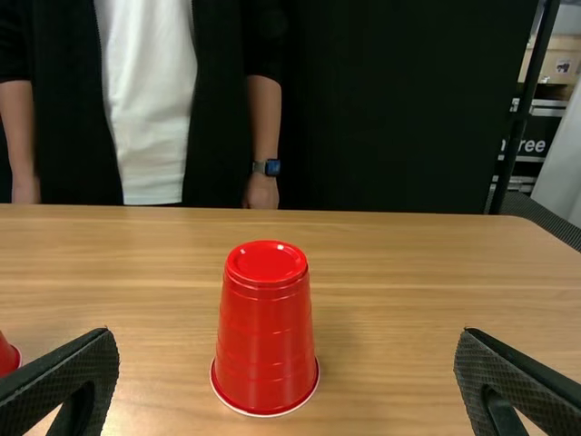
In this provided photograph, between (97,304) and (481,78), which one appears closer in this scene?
(97,304)

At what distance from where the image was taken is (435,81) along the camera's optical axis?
0.81m

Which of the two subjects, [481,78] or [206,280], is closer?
[206,280]

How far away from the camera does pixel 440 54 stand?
2.594 ft

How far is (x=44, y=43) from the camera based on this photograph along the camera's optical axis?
0.57 metres

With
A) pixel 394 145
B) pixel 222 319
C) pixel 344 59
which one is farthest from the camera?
pixel 394 145

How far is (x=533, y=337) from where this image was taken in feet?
1.17

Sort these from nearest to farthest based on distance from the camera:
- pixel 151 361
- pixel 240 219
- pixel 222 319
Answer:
pixel 222 319 → pixel 151 361 → pixel 240 219

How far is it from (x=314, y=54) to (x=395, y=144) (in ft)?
0.94

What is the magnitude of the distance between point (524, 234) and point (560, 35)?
197.7 centimetres

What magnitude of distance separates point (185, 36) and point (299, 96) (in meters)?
0.28

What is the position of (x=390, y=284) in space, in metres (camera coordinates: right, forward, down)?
(0.131, 0.434, 0.080)

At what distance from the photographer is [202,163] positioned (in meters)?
0.67

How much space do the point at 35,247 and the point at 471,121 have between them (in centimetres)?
92.9

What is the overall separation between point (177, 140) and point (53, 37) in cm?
24.9

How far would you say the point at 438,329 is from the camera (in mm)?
363

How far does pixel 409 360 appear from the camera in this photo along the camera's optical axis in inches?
12.78

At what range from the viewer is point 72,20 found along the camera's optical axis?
1.844ft

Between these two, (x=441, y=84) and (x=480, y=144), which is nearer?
(x=441, y=84)

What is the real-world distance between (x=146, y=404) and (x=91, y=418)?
8.83 inches

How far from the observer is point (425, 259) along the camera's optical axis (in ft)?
1.61

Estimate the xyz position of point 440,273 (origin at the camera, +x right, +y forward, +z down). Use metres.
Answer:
(0.204, 0.459, 0.071)

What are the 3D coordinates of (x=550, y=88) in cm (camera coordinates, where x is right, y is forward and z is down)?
(152.1, 199.2, -75.0)
